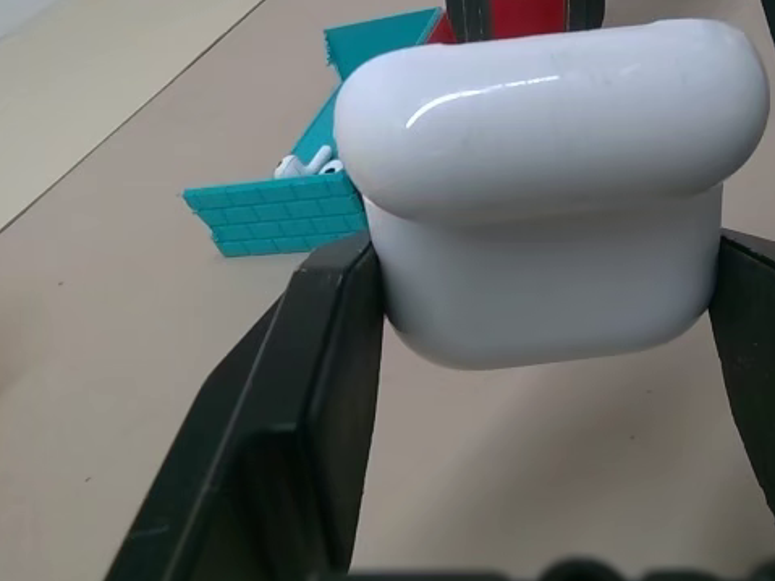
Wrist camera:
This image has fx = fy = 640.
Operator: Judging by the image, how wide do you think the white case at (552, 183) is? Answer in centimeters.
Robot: 4.5 centimeters
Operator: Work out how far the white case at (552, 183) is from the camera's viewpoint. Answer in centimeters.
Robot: 7.2 centimeters
